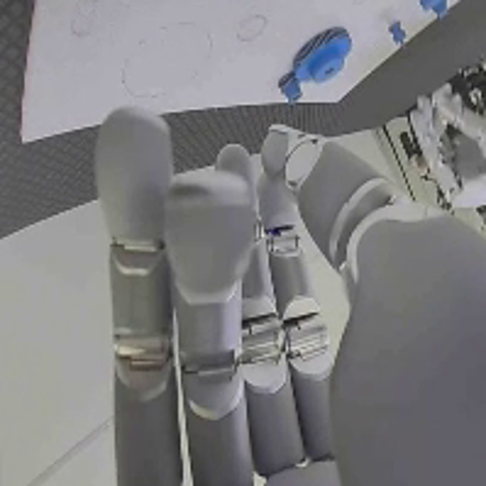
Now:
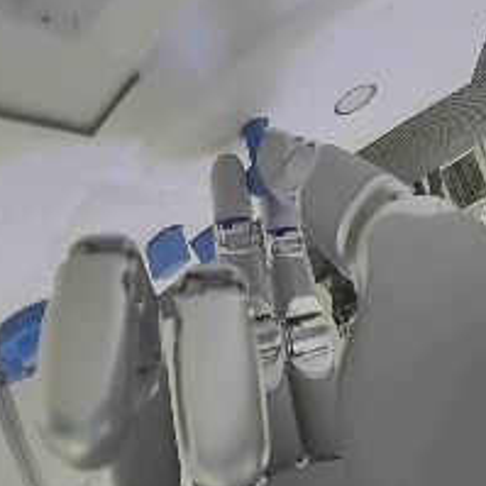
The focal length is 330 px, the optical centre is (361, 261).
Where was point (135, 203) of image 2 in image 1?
out of view
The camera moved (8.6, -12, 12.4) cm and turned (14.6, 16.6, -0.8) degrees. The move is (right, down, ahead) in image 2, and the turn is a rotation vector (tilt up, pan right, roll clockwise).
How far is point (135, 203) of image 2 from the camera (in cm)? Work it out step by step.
Match in image 1: out of view, so can't triangulate
Depth ≈ 11.9 cm
